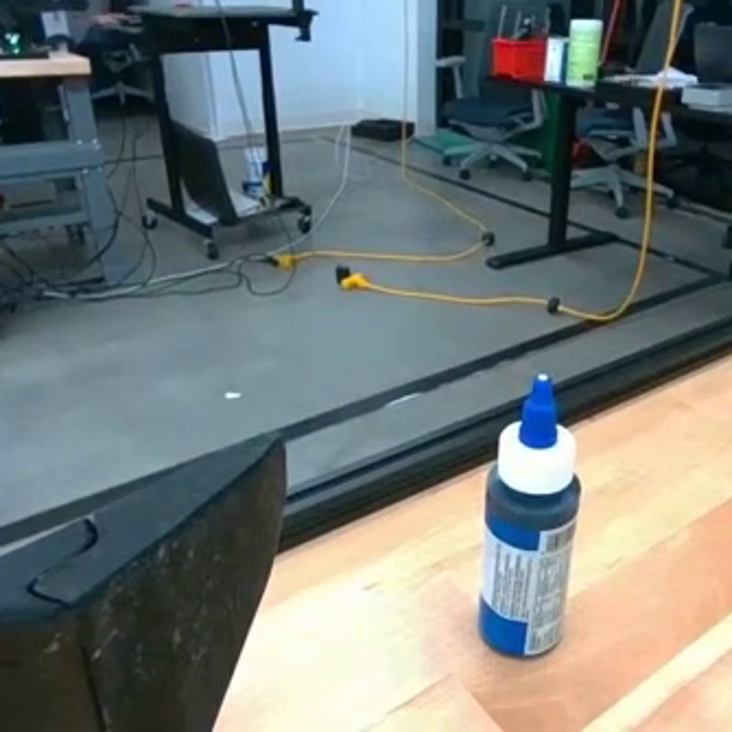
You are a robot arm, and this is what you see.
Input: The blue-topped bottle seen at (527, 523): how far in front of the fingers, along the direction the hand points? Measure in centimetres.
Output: roughly 11.5 cm
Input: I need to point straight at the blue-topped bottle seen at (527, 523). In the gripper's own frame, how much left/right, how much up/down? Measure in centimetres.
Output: 1.2 cm to the right, 8.7 cm down
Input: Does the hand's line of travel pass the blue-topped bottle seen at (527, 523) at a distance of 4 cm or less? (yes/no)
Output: no
